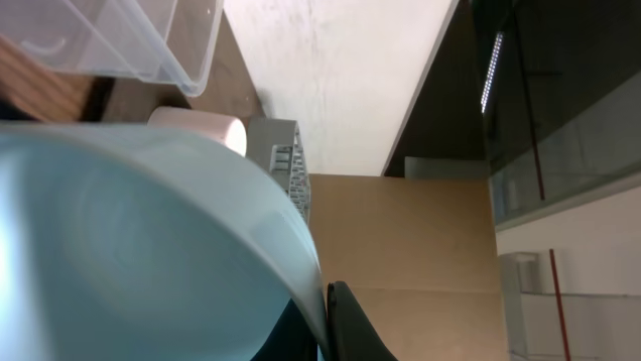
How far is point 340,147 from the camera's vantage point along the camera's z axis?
3.528 ft

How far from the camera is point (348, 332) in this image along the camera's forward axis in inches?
2.49

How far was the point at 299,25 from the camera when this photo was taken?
551 mm

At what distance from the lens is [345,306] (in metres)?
0.07

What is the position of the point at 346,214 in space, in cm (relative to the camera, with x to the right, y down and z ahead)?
(10.3, 13.5, 131.2)

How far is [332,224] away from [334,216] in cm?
3.4

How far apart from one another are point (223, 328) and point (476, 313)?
1.27 m

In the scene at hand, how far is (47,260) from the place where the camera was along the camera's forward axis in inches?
4.18

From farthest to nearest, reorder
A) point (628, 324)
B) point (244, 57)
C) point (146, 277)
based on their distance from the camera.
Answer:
point (628, 324) > point (244, 57) > point (146, 277)

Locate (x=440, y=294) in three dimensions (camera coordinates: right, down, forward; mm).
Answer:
(444, 422, 1196)

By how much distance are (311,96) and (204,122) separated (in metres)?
0.46

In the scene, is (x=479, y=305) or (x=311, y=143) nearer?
(x=311, y=143)

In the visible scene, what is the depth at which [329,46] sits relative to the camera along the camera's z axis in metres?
0.60

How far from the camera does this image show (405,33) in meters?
0.57

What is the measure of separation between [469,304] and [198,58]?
1.26 m

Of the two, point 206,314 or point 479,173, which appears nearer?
point 206,314

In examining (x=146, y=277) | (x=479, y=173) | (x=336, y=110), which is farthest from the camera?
(x=479, y=173)

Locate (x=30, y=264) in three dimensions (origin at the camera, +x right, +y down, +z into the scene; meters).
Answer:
(-0.091, 0.026, 0.102)

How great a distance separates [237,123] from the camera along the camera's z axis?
1.153ft

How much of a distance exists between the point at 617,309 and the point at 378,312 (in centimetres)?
203.4

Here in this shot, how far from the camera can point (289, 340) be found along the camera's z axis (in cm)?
6.1

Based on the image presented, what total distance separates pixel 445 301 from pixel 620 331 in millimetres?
1866

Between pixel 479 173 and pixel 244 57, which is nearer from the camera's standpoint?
pixel 244 57
